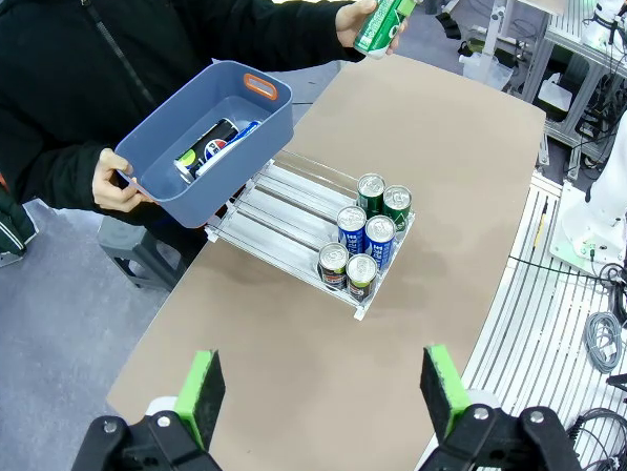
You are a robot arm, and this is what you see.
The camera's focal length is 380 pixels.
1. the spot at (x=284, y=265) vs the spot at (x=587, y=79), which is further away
The spot at (x=587, y=79)
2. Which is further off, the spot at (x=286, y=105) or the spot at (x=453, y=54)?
The spot at (x=453, y=54)
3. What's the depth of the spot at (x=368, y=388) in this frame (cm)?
65 centimeters
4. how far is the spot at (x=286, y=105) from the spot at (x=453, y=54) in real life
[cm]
234 centimeters
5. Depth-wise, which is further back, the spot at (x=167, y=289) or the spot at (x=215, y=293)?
The spot at (x=167, y=289)
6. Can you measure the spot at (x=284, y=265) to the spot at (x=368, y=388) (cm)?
30 centimeters
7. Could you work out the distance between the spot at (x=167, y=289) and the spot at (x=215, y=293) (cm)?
110 centimeters
